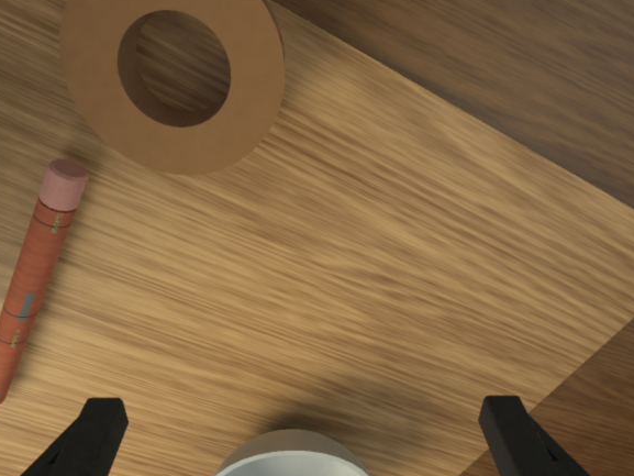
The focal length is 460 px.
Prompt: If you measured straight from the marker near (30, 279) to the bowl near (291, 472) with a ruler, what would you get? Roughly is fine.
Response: 168mm

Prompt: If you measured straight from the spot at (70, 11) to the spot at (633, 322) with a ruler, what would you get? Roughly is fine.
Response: 254mm

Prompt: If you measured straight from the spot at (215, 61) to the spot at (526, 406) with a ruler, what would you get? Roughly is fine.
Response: 222mm

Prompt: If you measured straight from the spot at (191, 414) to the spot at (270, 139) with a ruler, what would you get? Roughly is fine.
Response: 150mm

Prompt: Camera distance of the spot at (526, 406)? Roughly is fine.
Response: 240mm

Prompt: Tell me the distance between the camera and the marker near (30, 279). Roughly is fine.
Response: 169mm

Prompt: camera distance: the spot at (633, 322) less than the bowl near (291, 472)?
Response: yes

